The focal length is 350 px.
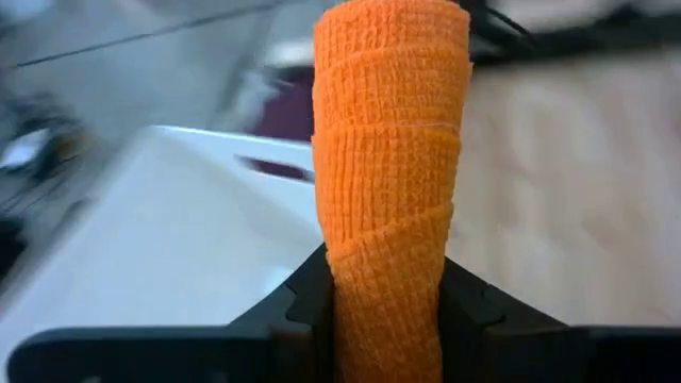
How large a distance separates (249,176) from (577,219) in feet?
1.400

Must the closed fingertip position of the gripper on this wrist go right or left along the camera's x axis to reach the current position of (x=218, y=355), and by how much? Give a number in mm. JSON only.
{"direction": "left", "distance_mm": 23}

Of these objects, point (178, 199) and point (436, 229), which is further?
point (178, 199)

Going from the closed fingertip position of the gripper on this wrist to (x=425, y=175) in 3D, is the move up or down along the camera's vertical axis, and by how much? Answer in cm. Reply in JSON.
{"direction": "up", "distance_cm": 2.3}

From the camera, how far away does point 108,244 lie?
1.190 ft

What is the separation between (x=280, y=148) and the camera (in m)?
0.308

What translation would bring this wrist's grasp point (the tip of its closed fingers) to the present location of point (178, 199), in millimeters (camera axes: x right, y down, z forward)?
(-209, -13, 304)

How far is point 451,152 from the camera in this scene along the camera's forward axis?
80 mm

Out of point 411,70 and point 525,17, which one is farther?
point 525,17

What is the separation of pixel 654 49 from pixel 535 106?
218 millimetres

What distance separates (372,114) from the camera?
7.6cm

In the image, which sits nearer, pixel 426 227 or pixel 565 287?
pixel 426 227

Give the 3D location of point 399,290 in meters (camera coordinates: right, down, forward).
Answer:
(0.012, 0.021, 0.075)

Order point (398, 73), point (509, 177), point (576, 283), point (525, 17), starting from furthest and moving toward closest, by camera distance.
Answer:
point (525, 17) > point (509, 177) > point (576, 283) > point (398, 73)

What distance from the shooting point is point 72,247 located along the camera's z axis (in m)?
0.349

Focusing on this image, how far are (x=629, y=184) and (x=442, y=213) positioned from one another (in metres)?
0.528

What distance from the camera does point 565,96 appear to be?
1.927 ft

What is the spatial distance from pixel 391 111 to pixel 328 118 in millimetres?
16

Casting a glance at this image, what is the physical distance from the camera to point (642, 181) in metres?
0.458

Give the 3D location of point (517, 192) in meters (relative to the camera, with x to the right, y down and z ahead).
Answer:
(0.257, -0.004, 0.505)

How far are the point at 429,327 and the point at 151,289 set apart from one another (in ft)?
1.320

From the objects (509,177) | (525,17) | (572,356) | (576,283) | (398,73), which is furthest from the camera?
(525,17)

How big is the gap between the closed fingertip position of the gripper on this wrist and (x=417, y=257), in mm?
35

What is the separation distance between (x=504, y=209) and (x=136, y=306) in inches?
19.21

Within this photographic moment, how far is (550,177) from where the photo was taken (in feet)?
1.654

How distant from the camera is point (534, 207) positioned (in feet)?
1.584

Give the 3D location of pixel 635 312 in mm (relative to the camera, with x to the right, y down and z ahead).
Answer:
(320, 129, 373)
